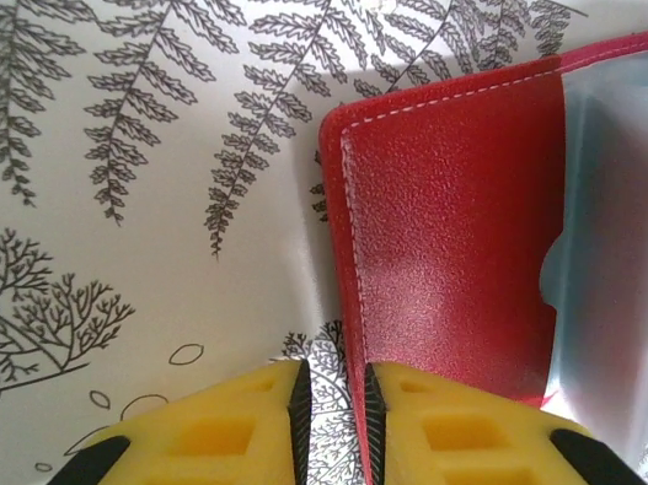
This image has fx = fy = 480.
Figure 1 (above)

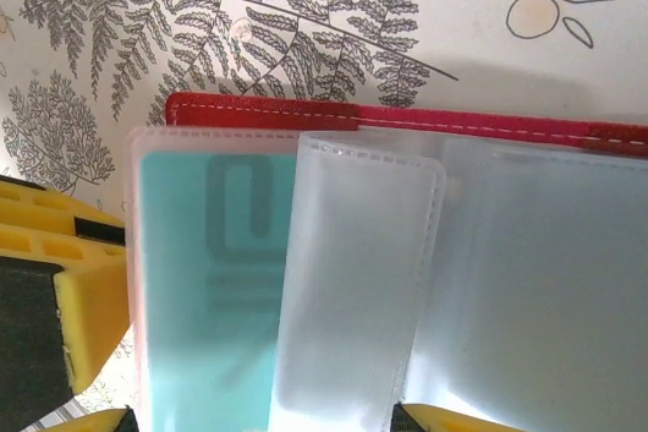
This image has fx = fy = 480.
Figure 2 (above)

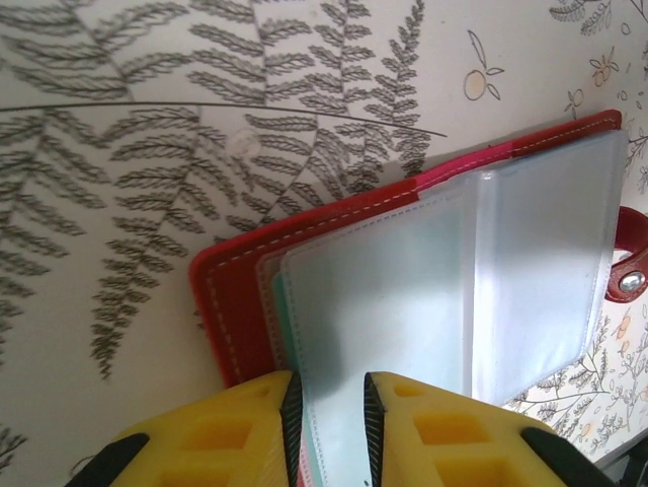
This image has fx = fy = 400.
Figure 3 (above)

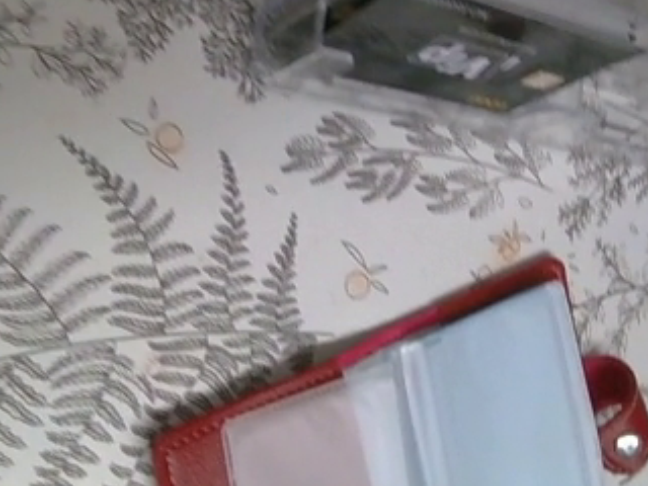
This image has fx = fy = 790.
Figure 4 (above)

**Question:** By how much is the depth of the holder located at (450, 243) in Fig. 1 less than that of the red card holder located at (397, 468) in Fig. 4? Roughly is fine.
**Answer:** 12 cm

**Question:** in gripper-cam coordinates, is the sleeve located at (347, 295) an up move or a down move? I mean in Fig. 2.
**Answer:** up

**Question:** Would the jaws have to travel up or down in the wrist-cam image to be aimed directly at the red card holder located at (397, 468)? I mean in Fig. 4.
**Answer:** down

